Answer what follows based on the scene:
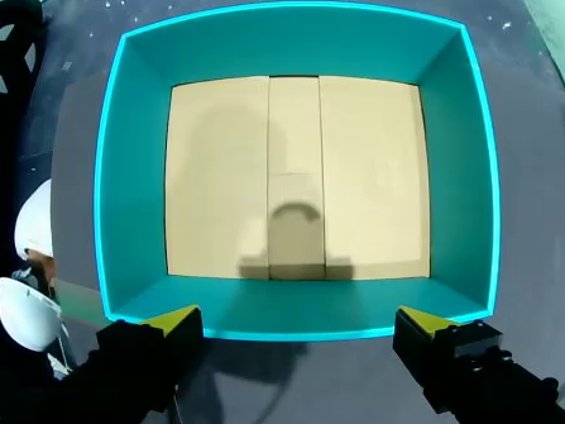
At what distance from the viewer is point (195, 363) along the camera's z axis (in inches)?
13.49

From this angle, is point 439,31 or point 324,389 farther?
point 324,389

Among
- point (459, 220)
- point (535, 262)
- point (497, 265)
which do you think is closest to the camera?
point (497, 265)

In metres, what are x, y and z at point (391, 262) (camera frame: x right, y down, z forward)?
(0.138, 0.065, 0.318)

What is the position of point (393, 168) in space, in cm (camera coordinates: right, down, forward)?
(14.1, -5.6, 31.9)

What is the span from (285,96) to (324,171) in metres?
0.112

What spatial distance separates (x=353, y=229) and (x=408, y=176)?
102mm

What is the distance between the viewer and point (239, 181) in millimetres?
332

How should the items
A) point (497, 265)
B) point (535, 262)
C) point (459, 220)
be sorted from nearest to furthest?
point (497, 265) < point (459, 220) < point (535, 262)

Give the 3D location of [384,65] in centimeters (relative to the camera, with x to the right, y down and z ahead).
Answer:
(12.4, -18.6, 28.3)

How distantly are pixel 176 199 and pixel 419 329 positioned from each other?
327mm

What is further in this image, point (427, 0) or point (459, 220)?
point (427, 0)

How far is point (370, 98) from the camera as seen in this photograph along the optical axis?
319 millimetres

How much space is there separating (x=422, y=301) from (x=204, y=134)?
32.7 centimetres

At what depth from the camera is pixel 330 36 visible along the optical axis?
0.239 m

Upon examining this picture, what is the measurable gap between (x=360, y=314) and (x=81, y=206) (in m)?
0.442

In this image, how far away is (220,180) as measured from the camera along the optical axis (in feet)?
1.097

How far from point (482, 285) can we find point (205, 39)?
1.250 feet

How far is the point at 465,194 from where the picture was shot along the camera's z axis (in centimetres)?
22.9

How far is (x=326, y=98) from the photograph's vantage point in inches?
12.72

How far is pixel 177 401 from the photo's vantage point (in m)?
0.347

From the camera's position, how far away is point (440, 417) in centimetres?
31.3

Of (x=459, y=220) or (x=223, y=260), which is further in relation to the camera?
(x=223, y=260)
